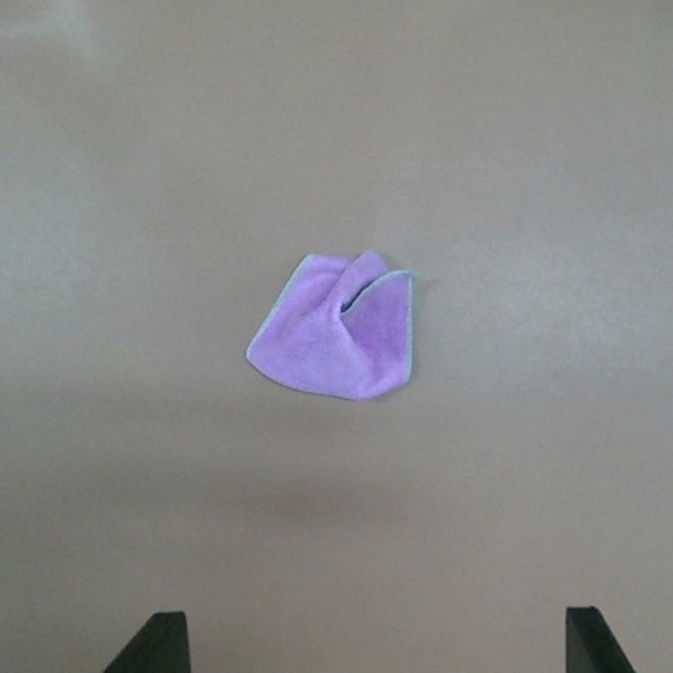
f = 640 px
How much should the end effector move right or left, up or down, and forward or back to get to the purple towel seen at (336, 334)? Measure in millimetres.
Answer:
left 61 / up 55 / forward 415
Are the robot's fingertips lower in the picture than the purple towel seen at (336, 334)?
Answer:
yes
